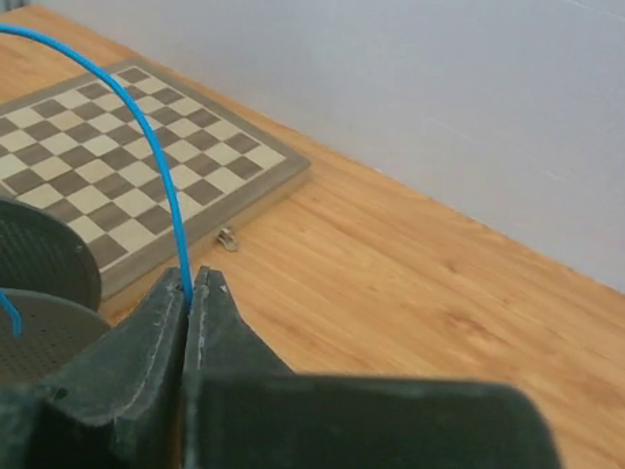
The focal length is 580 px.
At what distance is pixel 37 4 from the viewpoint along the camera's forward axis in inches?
32.10

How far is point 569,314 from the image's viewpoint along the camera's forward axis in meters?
0.590

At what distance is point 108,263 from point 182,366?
400 millimetres

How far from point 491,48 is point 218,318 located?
0.530 meters

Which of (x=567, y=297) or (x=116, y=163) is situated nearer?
(x=116, y=163)

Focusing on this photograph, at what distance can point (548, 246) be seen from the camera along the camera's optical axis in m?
0.641

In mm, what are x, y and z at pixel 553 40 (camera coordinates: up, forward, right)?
(169, 540, 205)

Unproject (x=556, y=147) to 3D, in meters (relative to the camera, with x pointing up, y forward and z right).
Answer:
(0.082, 0.587, 0.223)

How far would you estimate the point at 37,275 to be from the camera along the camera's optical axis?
0.958ft

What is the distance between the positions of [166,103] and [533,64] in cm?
37.4

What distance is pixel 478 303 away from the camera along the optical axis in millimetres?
573

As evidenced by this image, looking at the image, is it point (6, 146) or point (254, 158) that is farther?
point (254, 158)

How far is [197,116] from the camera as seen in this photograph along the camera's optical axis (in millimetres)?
645

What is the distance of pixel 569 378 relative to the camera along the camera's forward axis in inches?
20.95

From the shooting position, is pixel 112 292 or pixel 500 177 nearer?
pixel 112 292

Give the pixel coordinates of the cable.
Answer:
(46, 41)

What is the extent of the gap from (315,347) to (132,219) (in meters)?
0.194

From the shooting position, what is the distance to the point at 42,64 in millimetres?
698
